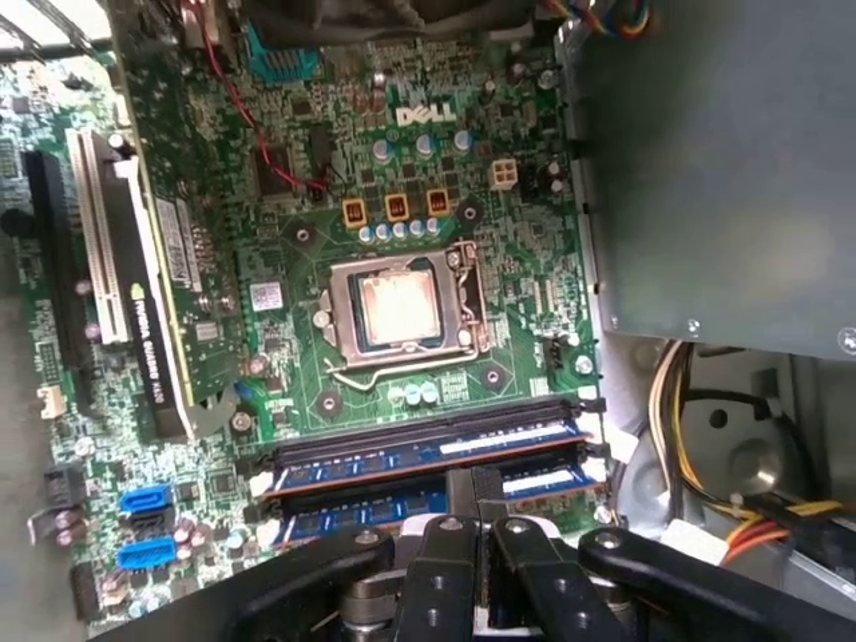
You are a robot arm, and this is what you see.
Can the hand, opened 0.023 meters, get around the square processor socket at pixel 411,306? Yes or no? no
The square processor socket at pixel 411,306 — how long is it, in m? 0.076
